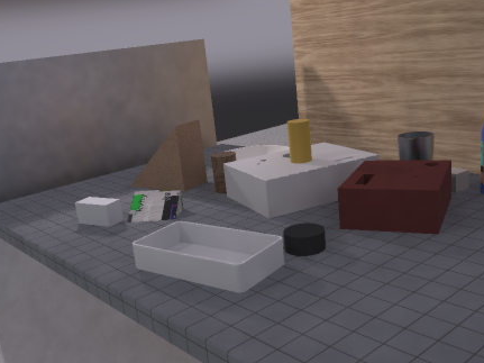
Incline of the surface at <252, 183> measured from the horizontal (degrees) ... 90
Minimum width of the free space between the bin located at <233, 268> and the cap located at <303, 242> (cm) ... 2.0
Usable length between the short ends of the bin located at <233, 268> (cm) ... 16.0
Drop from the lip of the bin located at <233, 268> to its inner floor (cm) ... 2.9
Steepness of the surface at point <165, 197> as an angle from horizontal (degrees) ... 31
